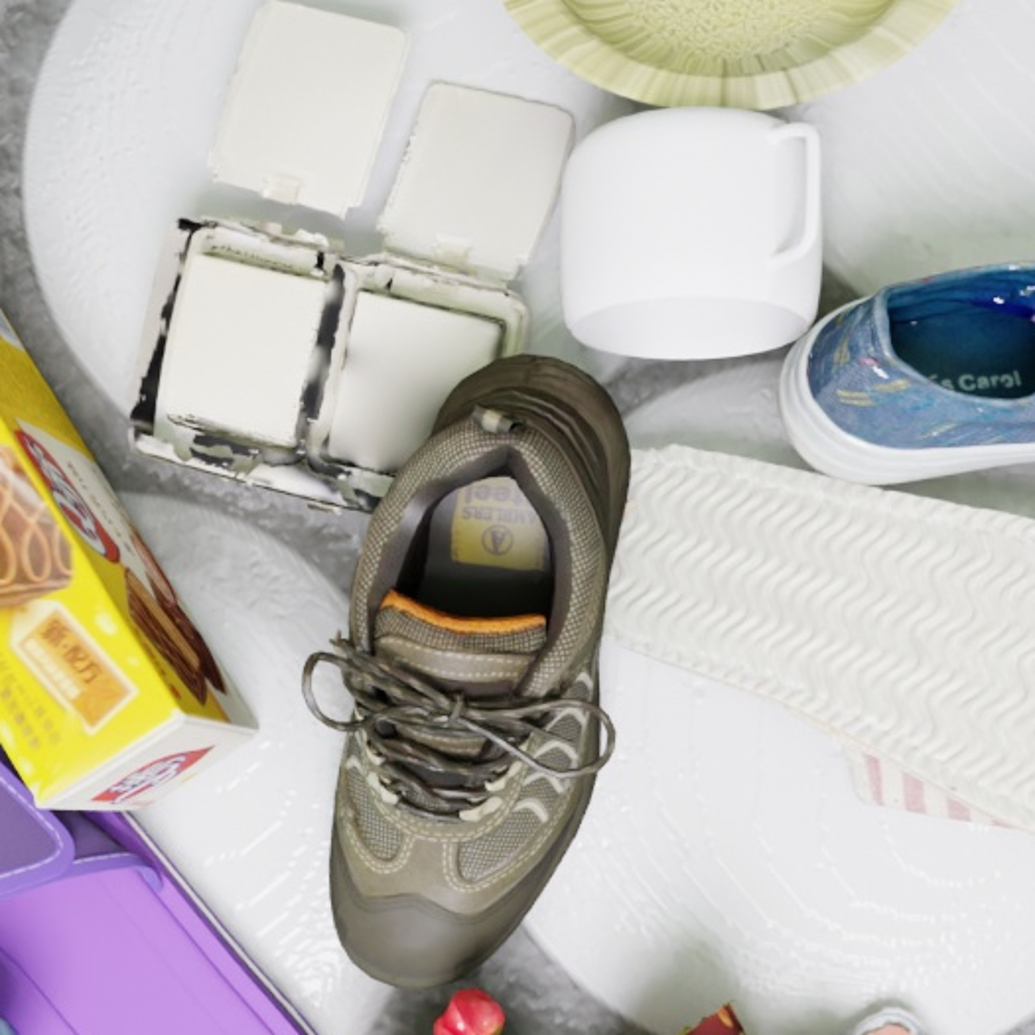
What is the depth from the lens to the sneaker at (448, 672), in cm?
61.4
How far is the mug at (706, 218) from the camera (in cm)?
64.5
